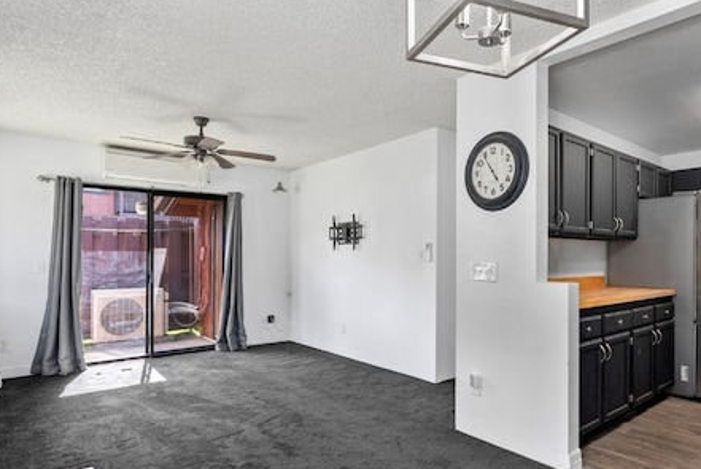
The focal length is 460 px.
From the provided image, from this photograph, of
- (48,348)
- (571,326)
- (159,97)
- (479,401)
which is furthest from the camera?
(48,348)

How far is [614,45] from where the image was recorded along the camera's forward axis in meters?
2.59

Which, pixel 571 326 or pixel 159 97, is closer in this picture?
pixel 571 326

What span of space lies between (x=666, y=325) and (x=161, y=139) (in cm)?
535

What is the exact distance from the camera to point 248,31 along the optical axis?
9.01 feet

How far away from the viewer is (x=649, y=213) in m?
3.89

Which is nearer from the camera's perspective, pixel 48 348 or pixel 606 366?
pixel 606 366

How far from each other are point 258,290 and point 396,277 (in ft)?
8.28

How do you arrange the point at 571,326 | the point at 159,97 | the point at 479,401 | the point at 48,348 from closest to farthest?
the point at 571,326, the point at 479,401, the point at 159,97, the point at 48,348

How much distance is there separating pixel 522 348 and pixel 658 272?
2.10m

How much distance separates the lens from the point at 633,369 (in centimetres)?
315

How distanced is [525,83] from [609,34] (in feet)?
1.72

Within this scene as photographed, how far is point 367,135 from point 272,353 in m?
3.04

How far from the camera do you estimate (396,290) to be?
16.3 ft

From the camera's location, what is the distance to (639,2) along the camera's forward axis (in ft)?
7.11

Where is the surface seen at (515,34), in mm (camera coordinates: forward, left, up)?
(2539, -943, 1126)

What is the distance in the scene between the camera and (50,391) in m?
4.58

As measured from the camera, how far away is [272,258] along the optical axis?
6.88 metres

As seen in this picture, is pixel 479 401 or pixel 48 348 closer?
pixel 479 401

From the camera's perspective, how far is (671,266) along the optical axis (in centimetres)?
372

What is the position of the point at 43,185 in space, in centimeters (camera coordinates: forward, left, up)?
(551, 327, 51)

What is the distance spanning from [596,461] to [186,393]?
3.46 m

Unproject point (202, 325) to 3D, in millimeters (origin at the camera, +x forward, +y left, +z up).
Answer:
(6626, 1988, -1270)
